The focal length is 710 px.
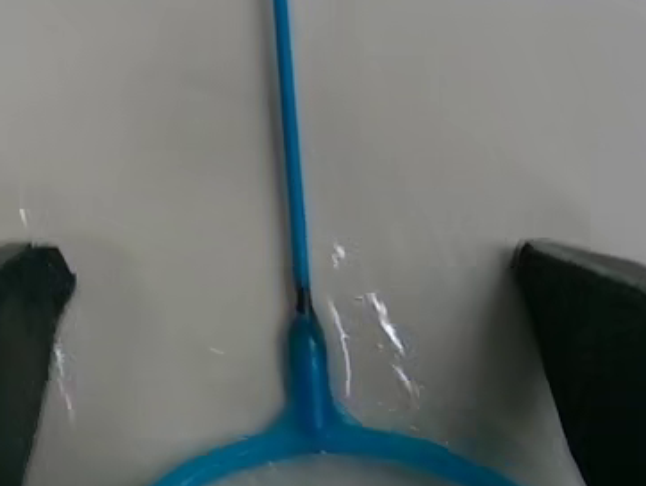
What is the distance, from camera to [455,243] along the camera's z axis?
0.347 feet

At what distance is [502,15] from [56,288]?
8.0 cm

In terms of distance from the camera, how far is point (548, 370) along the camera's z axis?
90mm

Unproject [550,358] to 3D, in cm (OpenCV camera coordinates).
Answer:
(2.8, 1.4, 9.0)

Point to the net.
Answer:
(293, 345)

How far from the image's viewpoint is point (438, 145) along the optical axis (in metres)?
0.108

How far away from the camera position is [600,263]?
0.086 m

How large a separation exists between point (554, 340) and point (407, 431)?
0.081ft

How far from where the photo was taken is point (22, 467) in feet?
0.249

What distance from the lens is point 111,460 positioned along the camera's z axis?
0.310 ft

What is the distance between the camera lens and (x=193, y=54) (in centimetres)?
10.7

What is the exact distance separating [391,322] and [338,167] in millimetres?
24

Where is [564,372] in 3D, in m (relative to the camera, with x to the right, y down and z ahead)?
(0.028, 0.015, 0.087)

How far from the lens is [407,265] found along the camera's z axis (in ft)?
0.343

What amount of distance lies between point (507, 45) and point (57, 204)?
7.4 cm
